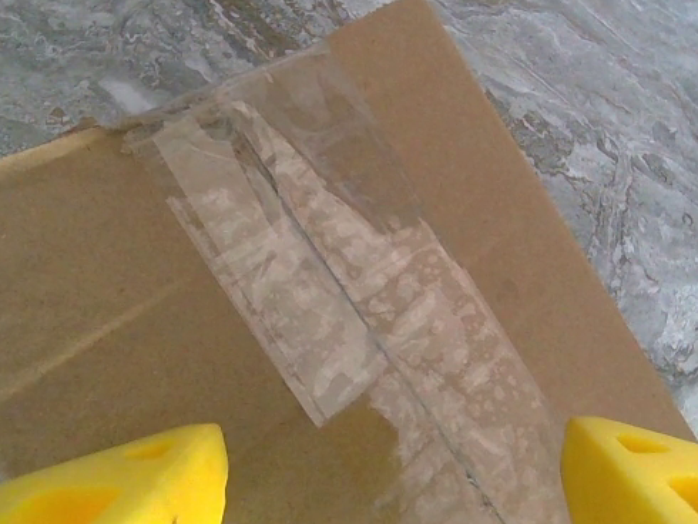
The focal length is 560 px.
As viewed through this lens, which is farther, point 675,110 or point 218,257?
point 675,110

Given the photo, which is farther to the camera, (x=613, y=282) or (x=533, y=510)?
(x=613, y=282)

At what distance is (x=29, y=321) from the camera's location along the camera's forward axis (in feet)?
0.322

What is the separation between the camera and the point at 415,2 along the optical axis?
0.143m

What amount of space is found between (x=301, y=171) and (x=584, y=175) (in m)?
0.348

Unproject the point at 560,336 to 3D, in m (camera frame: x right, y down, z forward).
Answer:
(0.055, 0.019, 0.143)

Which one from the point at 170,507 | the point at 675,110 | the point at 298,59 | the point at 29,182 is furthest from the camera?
the point at 675,110

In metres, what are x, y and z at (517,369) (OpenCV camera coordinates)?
(0.041, 0.026, 0.135)

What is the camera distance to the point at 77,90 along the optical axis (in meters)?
0.266

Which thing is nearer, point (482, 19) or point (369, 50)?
point (369, 50)

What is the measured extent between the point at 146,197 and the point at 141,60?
20.6 centimetres

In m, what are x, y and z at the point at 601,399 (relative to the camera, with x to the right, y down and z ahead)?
(0.067, 0.036, 0.145)

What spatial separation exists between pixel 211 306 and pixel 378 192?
0.045 m

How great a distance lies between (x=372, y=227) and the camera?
12.6 centimetres

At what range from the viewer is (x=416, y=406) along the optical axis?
0.402 ft

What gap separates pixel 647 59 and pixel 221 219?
50.0 centimetres

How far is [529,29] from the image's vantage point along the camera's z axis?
0.414 metres

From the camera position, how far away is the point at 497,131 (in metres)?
0.146

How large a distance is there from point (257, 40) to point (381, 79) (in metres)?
0.204

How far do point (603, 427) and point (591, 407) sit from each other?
0.068m

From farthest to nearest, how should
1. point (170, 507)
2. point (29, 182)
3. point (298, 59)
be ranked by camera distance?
point (298, 59) > point (29, 182) > point (170, 507)

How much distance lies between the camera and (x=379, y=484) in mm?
116

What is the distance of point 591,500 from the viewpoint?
80mm
